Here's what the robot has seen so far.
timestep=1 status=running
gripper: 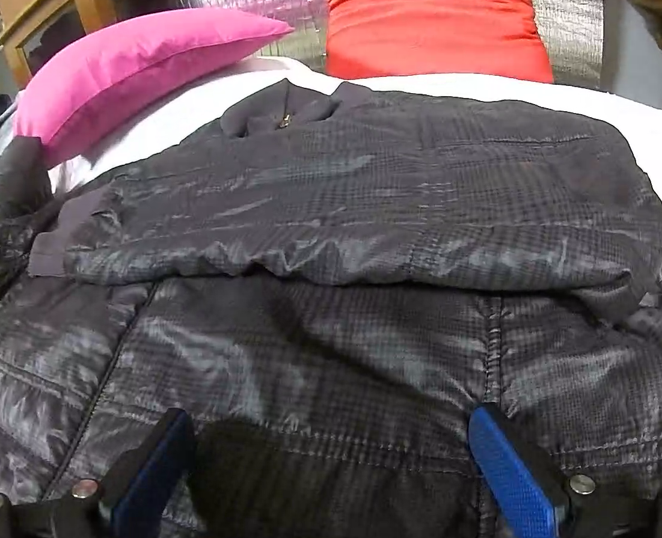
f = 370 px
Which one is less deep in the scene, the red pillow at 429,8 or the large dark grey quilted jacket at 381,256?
the large dark grey quilted jacket
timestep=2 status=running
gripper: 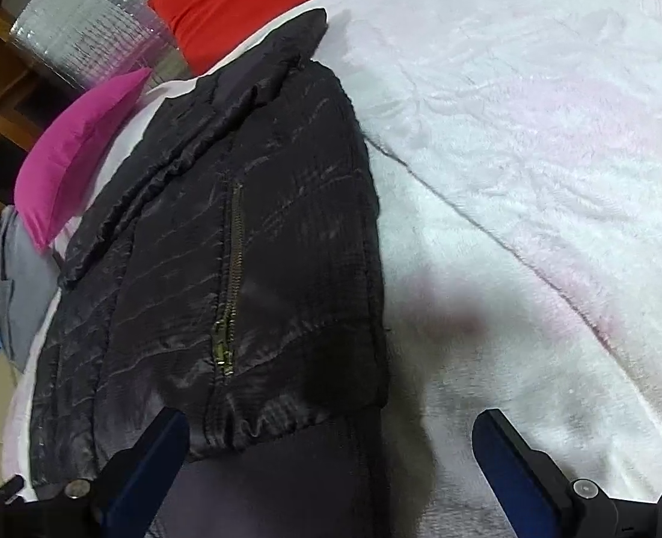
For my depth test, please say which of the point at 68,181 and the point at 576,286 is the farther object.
the point at 68,181
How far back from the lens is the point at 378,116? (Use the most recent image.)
roughly 9.4 in
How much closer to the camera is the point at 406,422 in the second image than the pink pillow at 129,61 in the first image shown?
8.3 in
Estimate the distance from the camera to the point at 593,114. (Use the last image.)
roughly 5.9 in
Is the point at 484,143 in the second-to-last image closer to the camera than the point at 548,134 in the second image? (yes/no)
no
